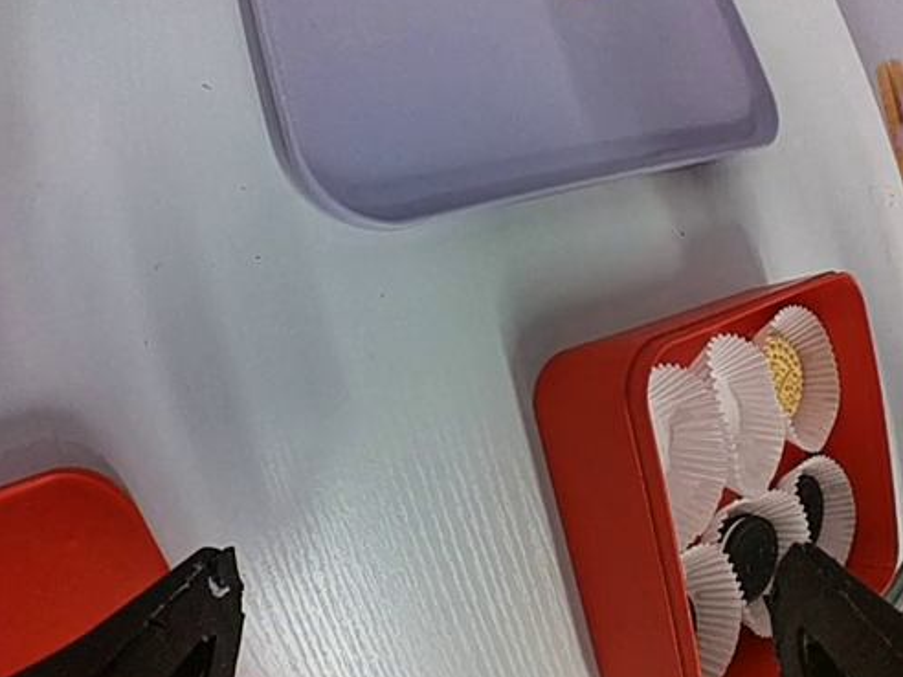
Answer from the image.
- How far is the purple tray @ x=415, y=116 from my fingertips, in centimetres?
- 18.3 centimetres from the fingertips.
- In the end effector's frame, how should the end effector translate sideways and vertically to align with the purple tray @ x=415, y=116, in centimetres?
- You'd move 3.6 centimetres left and 4.2 centimetres up.
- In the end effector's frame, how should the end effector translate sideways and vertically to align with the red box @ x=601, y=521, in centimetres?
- It's 3.5 centimetres right and 8.9 centimetres down in the gripper's frame.
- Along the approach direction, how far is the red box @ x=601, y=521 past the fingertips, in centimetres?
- Looks like 9.6 centimetres.
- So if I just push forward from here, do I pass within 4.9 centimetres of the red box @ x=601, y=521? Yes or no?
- no
